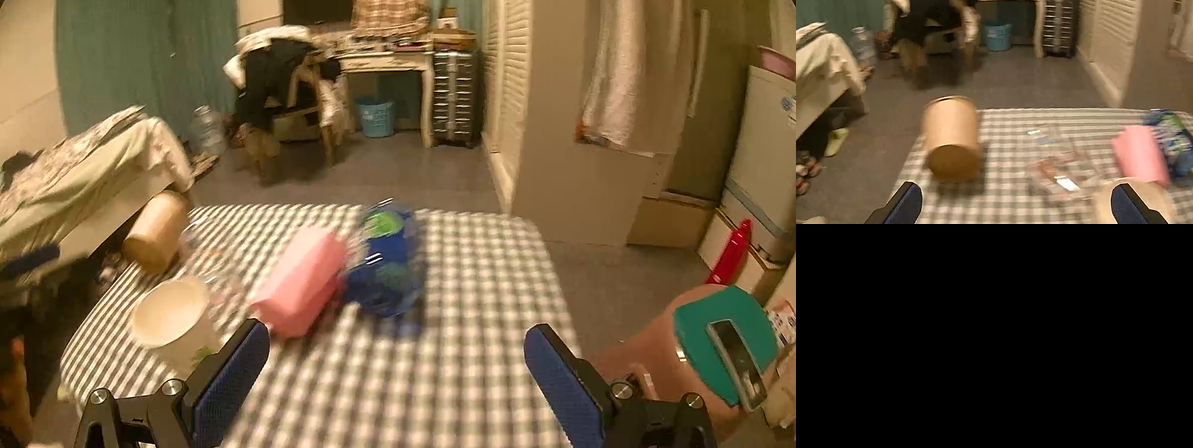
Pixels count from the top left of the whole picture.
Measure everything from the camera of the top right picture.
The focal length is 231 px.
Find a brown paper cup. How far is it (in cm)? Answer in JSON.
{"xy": [952, 147], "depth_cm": 25.2}
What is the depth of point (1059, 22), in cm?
197.8
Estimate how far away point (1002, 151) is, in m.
0.339
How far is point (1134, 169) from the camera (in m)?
0.243
